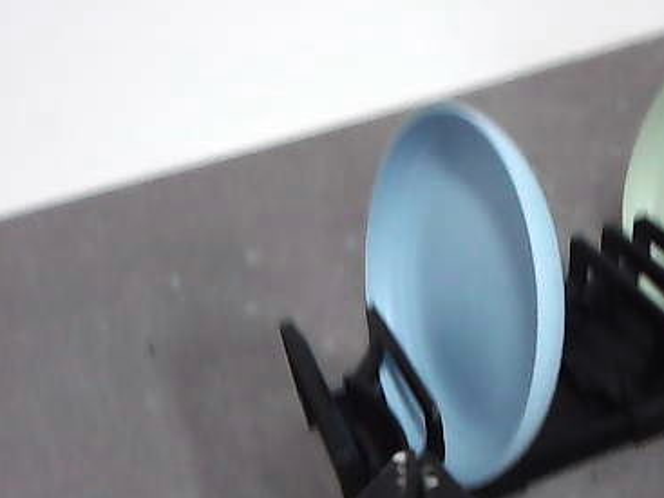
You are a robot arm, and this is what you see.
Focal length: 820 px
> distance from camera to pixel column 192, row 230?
71.4 cm
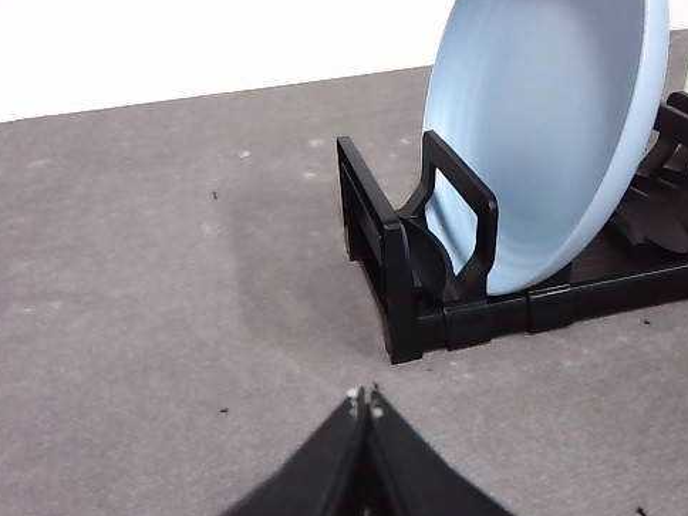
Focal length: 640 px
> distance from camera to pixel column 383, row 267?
29.5 cm
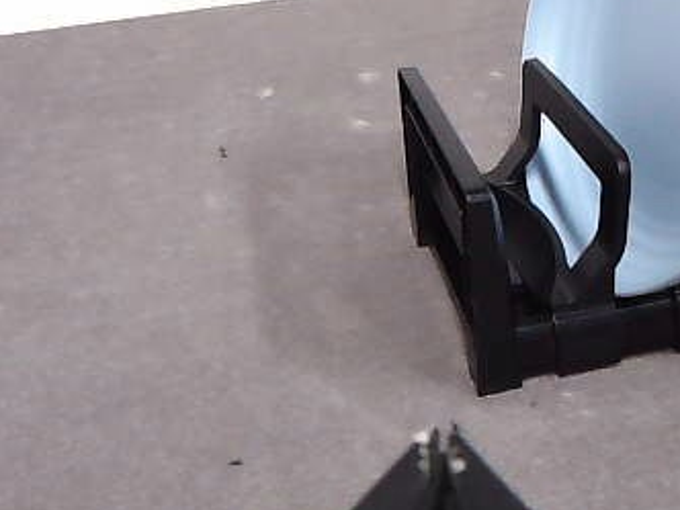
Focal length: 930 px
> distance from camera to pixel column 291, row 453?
30.3 cm
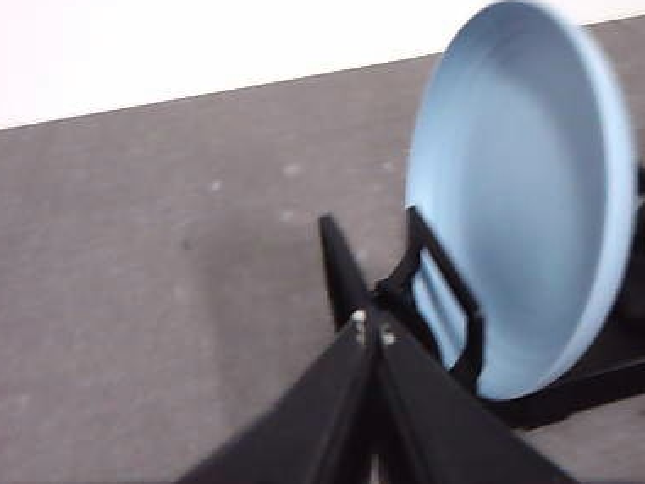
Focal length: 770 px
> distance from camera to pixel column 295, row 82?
77.2 cm
